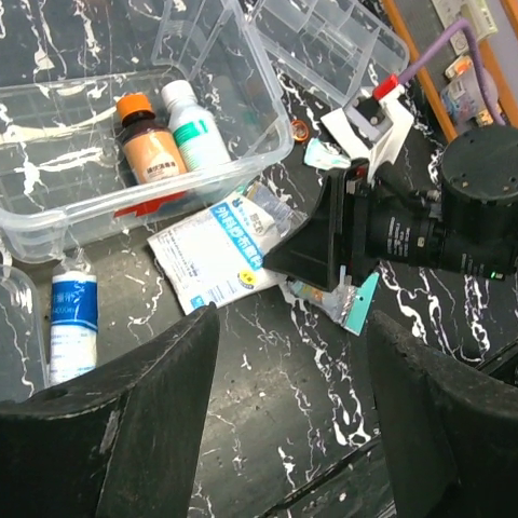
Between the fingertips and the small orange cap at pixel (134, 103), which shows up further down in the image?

The fingertips.

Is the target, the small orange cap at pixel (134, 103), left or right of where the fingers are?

Left.

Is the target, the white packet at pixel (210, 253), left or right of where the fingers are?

Left.

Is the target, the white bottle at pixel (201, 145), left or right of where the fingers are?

Left.

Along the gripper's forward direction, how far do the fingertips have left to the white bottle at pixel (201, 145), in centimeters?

23.8 centimeters.

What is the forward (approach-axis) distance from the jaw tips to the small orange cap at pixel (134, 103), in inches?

10.0 inches.

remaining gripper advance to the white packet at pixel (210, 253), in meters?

0.171 meters.

